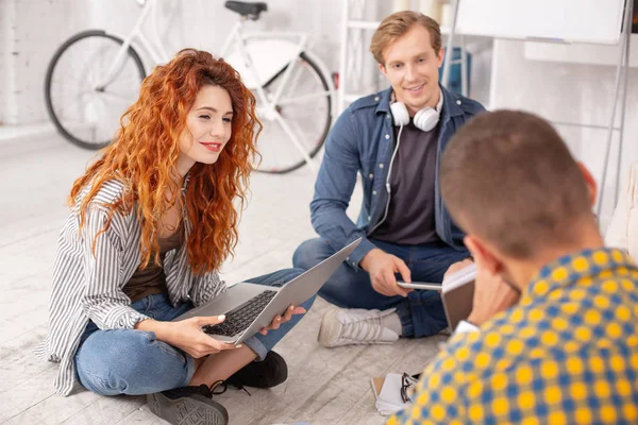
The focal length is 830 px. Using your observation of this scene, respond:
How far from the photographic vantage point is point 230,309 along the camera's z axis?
6.84ft

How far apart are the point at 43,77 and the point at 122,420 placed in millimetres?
3257

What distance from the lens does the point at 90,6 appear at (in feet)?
15.6

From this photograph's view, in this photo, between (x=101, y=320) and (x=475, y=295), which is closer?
(x=475, y=295)

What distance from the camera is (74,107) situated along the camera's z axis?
4738mm

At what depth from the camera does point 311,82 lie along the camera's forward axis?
4.40 metres

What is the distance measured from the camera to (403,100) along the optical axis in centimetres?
240

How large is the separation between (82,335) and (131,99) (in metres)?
2.96

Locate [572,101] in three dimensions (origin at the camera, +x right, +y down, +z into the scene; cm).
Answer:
(111, -49, 366)

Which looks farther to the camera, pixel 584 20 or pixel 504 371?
pixel 584 20

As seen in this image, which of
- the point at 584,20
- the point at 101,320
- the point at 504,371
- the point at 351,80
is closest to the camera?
the point at 504,371

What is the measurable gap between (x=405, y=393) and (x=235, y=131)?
2.52ft

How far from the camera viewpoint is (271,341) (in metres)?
2.08

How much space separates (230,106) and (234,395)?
28.2 inches

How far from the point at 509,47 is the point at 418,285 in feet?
6.34

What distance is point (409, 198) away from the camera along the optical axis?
244 cm

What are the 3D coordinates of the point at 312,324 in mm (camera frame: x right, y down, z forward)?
(-21, 339, 2521)

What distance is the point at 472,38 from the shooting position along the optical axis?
403cm

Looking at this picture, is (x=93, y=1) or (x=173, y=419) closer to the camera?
(x=173, y=419)

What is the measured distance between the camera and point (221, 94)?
6.47ft

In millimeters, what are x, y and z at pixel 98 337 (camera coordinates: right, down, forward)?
(-500, 283, 1891)

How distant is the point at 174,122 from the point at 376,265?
68 centimetres

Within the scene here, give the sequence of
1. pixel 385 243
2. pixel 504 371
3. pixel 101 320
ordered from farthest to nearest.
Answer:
pixel 385 243 → pixel 101 320 → pixel 504 371
